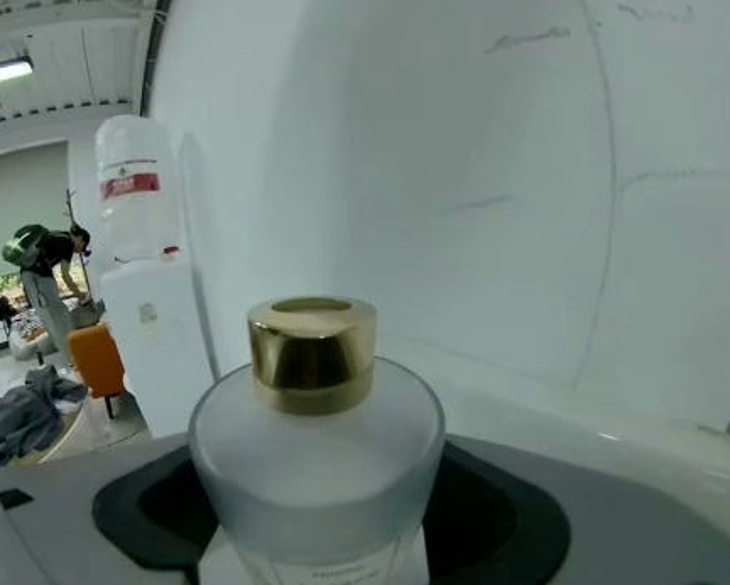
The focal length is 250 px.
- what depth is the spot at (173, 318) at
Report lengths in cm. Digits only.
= 67.8
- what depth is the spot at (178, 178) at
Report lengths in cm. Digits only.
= 68.4
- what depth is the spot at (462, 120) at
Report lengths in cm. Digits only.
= 13.6
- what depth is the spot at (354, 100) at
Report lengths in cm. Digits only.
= 18.5
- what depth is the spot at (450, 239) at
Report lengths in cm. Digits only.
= 15.8
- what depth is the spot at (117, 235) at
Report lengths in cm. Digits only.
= 58.2
